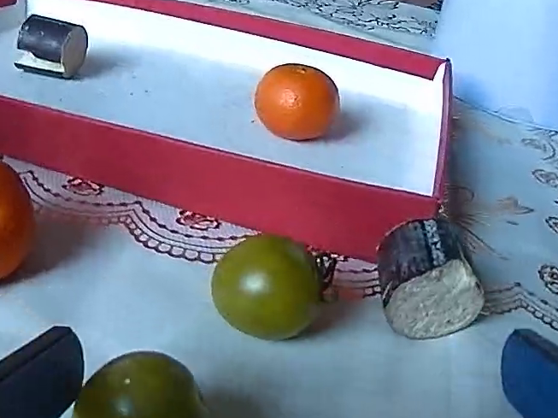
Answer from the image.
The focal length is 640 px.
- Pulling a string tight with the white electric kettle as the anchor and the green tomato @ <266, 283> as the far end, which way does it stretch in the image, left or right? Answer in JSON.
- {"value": "left"}
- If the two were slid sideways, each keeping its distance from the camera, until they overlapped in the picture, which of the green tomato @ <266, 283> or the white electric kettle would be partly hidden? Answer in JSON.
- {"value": "the white electric kettle"}
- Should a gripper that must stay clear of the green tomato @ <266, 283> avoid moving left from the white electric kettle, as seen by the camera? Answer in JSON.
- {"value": "yes"}
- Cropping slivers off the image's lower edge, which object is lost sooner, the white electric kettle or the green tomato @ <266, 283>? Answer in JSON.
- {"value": "the green tomato"}
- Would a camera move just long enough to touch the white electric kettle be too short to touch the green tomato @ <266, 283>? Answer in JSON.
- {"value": "no"}
